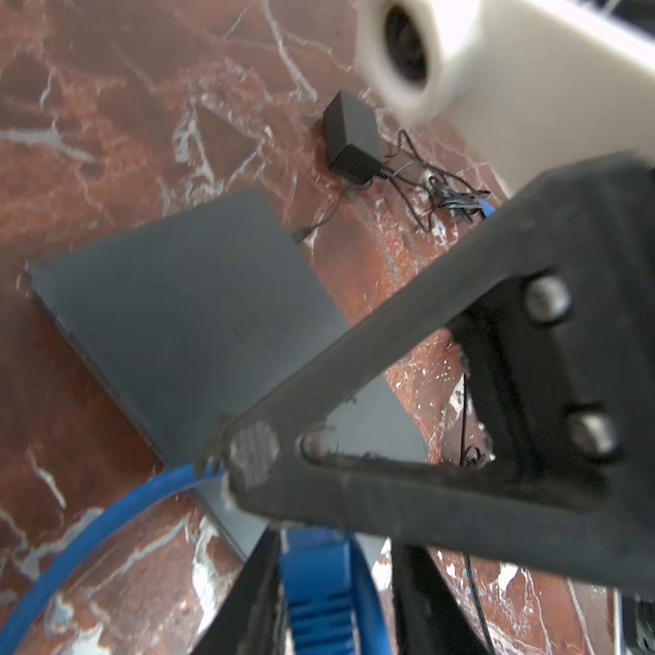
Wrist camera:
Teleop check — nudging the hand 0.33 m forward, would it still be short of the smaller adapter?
no
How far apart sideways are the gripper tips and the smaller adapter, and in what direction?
0.011 m to the right
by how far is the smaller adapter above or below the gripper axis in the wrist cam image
0.084 m up
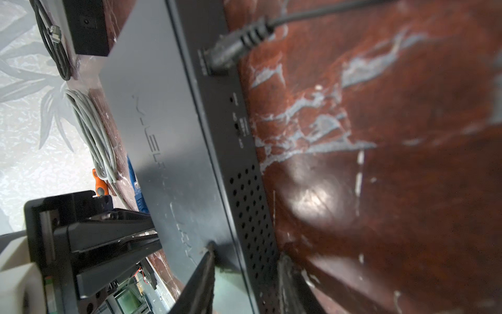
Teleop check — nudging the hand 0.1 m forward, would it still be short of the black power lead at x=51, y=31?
yes
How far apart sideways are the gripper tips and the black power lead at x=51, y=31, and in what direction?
0.273 m to the left
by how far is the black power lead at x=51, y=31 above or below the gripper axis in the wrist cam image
0.126 m up
